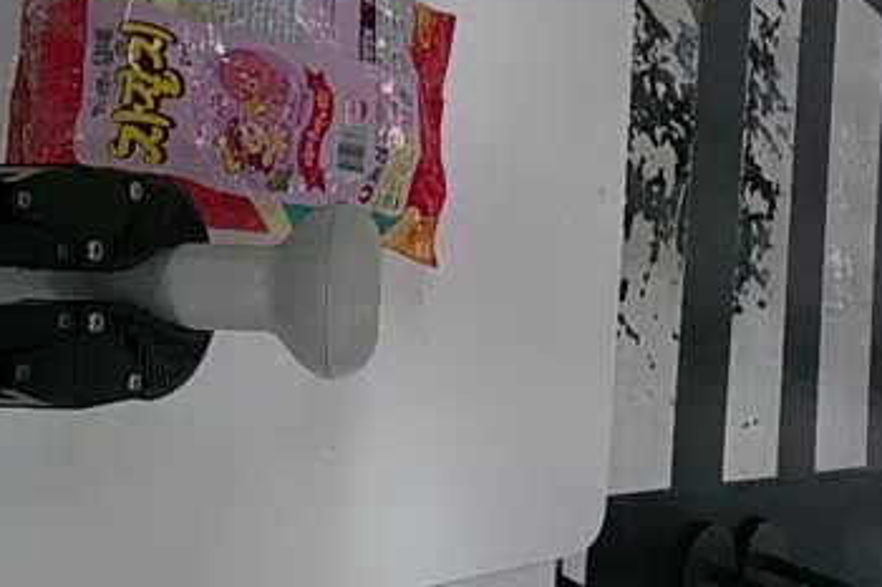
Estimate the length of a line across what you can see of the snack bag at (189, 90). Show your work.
Physical span ≈ 23.1 cm
Endpoints: (22, 65), (440, 129)
Span in the image = √((440 - 22)² + (129 - 65)²) = 423 px
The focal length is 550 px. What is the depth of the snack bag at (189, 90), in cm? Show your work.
Distance from the camera = focal length × physical span / span in the image = 550 × 23.1 / 423 = 30.0 cm
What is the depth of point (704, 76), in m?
1.938
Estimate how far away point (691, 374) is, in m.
1.880
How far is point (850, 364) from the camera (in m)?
2.539
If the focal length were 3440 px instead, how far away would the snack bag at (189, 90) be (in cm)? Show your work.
Distance from the camera = focal length × physical span / span in the image = 3440 × 23.1 / 423 = 187.9 cm
